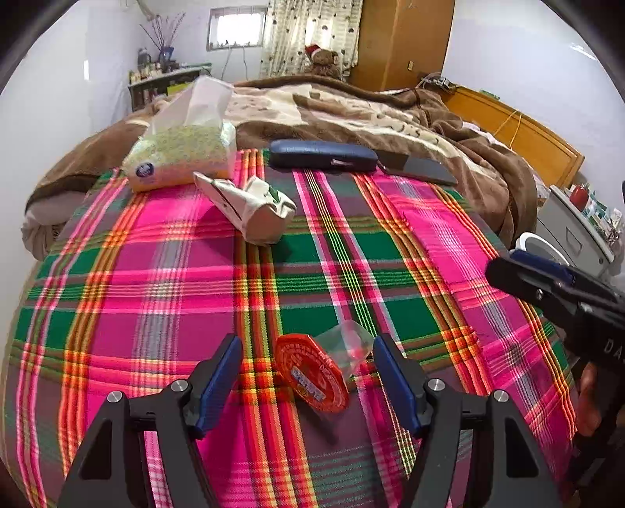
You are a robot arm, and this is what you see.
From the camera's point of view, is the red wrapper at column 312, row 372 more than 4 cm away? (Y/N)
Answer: Y
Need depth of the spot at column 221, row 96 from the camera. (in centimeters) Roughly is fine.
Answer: 20
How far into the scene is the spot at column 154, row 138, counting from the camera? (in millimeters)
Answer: 207
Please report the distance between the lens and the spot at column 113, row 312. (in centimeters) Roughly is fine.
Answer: 13
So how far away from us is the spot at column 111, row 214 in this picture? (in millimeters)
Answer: 201
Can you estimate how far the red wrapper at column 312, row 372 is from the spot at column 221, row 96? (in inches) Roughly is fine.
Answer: 11
